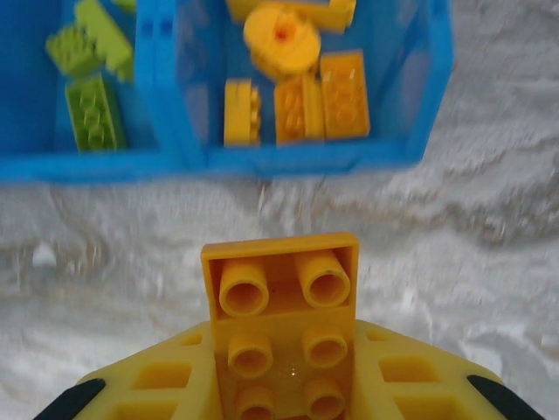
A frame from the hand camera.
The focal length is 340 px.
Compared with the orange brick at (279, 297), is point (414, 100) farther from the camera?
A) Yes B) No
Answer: A)
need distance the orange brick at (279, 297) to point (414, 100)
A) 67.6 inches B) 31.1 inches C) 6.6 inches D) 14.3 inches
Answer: C)
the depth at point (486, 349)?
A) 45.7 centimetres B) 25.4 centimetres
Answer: B)
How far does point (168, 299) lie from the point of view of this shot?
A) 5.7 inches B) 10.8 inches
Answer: B)
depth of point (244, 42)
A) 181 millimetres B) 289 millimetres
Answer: B)
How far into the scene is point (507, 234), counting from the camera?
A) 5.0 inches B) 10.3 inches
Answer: B)
